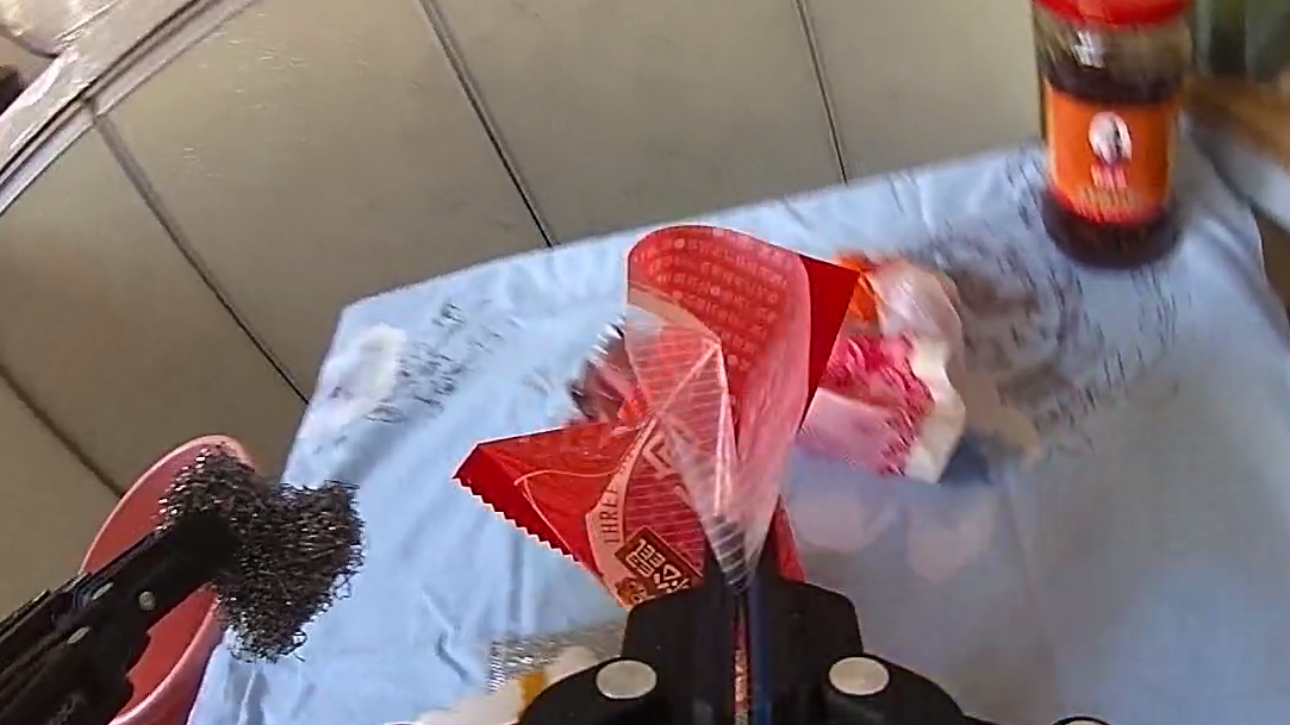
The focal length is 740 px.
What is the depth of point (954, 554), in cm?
24.0
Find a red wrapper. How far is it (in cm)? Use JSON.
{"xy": [734, 330], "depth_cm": 14.0}
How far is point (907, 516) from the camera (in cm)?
25.7
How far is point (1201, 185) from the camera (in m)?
0.31
